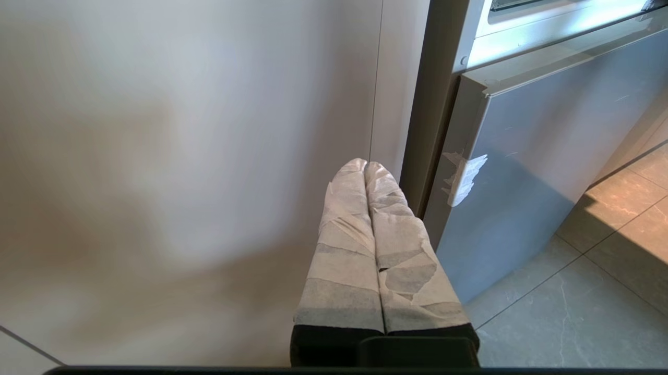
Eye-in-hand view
Query: Estimate the camera's range to pixel <556, 311>. (Unit: centimetres) Just the number.
Result: 102.2
Query: distance pixel <315, 152> and pixel <400, 30>
(Unit: centimetres) Just the number.
Result: 16.8
Query: Distance of pixel <245, 330> from the lens, in centimetres? Just the number.
Result: 61.2
Query: What's the camera depth reading for pixel <315, 152>, in centimetres? Just the number.
Result: 42.2
Query: Depth reading at pixel <255, 167>, in centimetres? Just the number.
Result: 38.7
Query: Is pixel <317, 105> less than 73 cm out from the lens?
Result: Yes.
